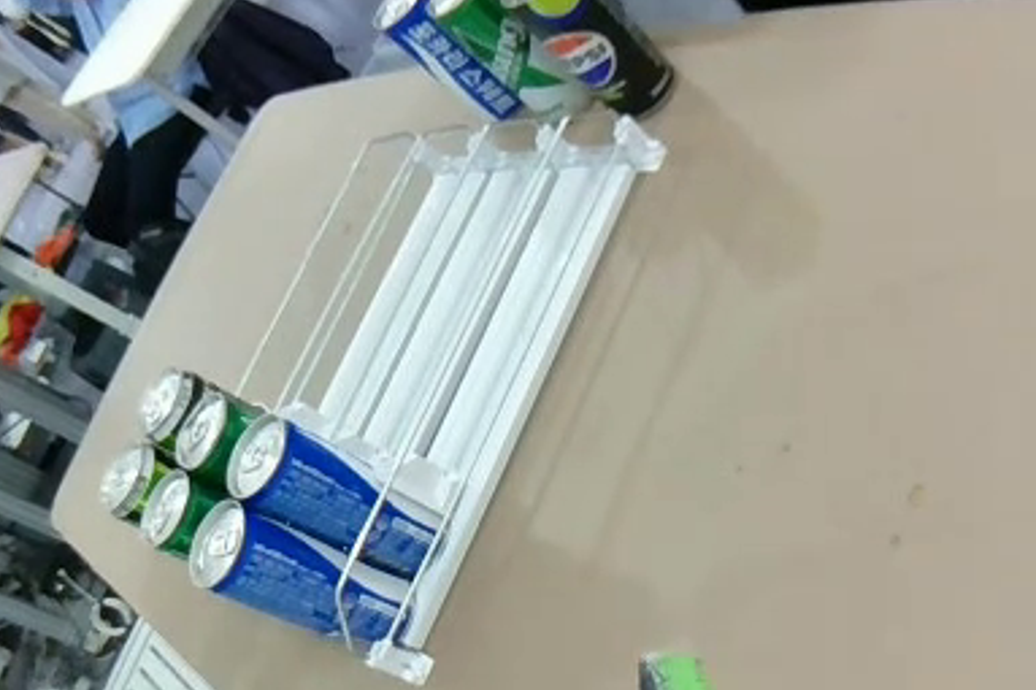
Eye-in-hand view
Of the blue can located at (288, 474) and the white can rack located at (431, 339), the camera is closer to the blue can.
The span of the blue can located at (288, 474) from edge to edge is 4.7 cm.
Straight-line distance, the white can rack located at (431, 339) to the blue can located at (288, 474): 21.6 cm.
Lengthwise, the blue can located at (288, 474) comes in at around 13.1 cm.
